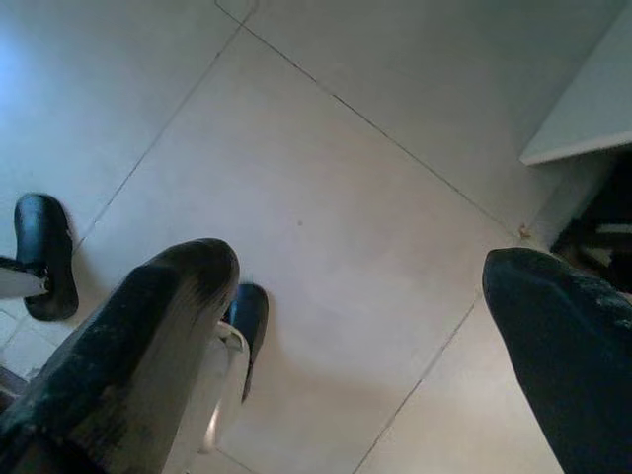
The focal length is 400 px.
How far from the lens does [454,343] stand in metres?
0.66

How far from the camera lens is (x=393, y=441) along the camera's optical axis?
25.97 inches

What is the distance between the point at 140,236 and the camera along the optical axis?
2.042ft

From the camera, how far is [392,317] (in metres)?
0.65

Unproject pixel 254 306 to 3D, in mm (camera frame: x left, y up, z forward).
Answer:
(94, -114, 605)

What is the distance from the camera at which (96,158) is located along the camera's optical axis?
1.988 ft

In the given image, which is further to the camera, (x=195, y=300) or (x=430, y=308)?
(x=430, y=308)

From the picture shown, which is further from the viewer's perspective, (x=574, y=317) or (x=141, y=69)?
(x=141, y=69)

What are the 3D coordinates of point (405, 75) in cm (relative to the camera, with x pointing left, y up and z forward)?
(-13.6, 24.0, 61.4)

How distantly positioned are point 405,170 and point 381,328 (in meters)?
0.26

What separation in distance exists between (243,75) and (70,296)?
0.43m

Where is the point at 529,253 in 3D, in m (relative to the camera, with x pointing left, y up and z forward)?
(-0.047, -0.005, 0.087)

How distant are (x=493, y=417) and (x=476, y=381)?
0.07 meters

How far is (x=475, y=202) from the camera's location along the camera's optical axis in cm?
64.4

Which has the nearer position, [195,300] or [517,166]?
[195,300]

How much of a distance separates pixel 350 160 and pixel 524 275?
0.56m

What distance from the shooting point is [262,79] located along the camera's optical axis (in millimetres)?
606

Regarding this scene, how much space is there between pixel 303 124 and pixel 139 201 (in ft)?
0.92

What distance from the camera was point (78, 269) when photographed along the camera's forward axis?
62.1cm

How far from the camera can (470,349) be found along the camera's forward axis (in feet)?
2.17

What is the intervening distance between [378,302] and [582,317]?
591 mm
